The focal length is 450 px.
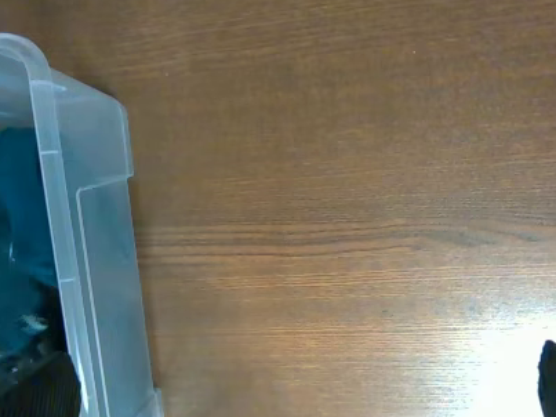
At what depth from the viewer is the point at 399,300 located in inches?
15.38

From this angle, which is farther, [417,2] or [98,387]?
[417,2]

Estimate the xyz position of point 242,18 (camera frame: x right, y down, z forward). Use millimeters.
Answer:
(-31, -164, 389)

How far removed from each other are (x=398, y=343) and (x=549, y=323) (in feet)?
0.42

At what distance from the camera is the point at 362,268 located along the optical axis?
15.48 inches

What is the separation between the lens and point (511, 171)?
36.6 cm

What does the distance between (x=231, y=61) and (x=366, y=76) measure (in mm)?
118

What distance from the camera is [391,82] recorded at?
0.37 m

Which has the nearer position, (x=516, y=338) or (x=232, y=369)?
(x=516, y=338)

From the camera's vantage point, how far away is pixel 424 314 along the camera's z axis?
388mm

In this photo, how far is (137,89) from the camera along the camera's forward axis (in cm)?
41.0

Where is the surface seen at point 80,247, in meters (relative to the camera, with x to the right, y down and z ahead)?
(-0.129, 0.026, 0.295)

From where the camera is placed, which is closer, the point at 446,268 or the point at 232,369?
the point at 446,268

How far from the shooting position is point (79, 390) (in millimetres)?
99

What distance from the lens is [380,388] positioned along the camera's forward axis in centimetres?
40.1

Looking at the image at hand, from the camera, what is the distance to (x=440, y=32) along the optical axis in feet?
1.20

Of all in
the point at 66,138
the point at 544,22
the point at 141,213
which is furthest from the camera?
the point at 141,213

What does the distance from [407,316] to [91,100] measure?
0.32 meters

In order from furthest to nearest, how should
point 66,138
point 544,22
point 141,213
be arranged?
1. point 141,213
2. point 544,22
3. point 66,138

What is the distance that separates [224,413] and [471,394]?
22.8 cm

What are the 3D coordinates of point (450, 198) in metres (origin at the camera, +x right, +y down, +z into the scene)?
(0.147, -0.009, 0.376)

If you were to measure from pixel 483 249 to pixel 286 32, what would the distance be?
25.0cm

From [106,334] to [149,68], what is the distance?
23.2 centimetres
